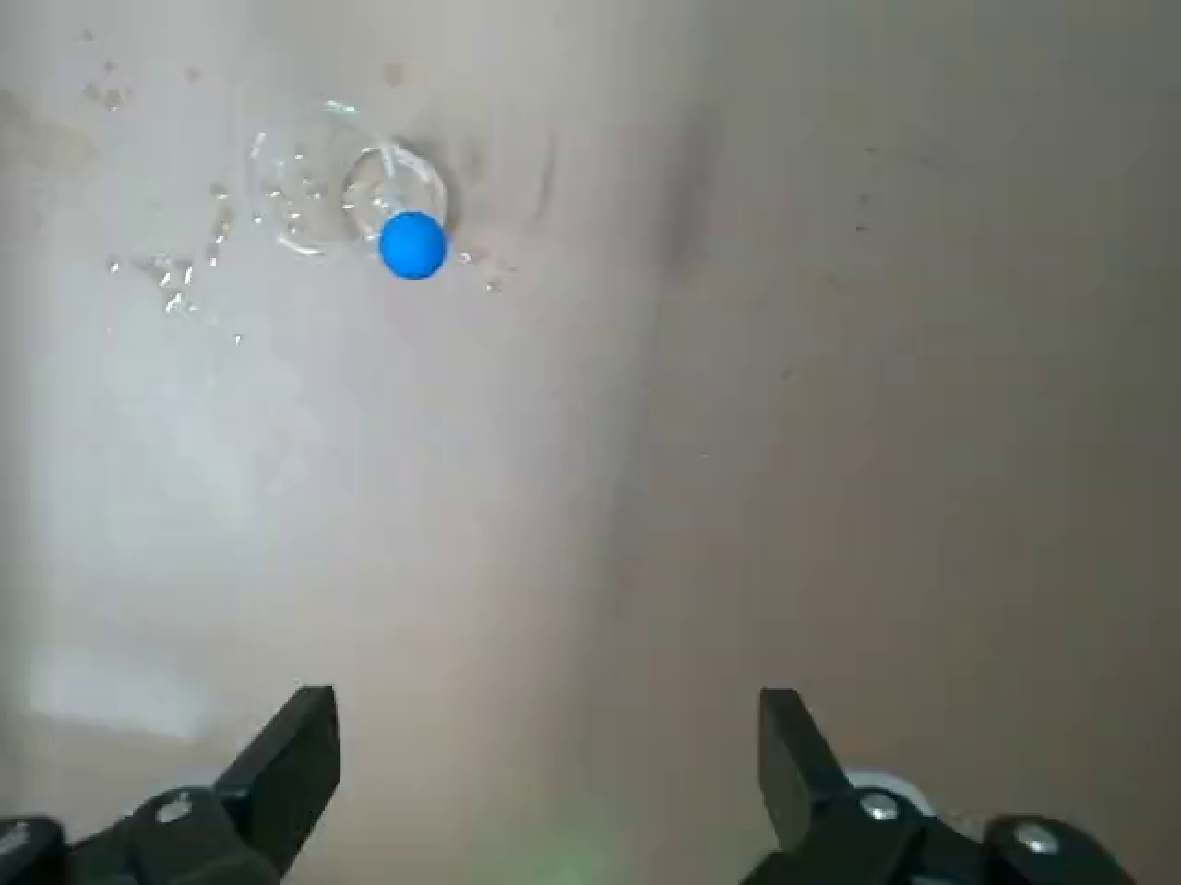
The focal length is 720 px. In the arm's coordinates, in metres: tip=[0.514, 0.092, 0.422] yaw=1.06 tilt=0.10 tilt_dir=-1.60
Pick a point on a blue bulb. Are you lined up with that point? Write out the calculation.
Blue bulb: at (412, 244)
Spot straight below the gripper: (632, 428)
Gap right in the picture ≈ -0.101 m
Gap up in the picture ≈ 0.120 m
Picture right, in the arm's axes = (cos(yaw), sin(yaw)) = (cos(1.06), sin(1.06)) = (0.489, 0.872)
Picture up, in the arm's axes = (-sin(yaw), cos(yaw)) = (-0.872, 0.489)
Move = gap right * picture right + gap up * picture up = -0.101 * (0.489, 0.872) + 0.120 * (-0.872, 0.489) = (-0.154, -0.029) m
New position = tip + move = (0.514, 0.092) + (-0.154, -0.029) = (0.360, 0.063) m
Distance to move = sqrt((-0.154)^2 + (-0.029)^2) = 0.157 m
Lined up (within 0.02 m)? 0.157 >= 0.02, so no
